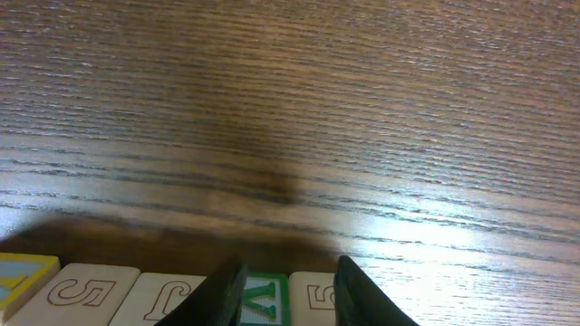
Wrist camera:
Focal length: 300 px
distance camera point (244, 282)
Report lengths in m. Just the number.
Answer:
0.105
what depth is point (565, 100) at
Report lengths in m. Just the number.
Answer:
0.107
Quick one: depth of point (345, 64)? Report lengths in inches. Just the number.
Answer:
3.9
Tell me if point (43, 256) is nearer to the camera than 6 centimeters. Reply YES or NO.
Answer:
NO
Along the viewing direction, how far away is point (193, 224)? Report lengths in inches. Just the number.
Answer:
4.5
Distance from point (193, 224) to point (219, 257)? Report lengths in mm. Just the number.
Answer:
18
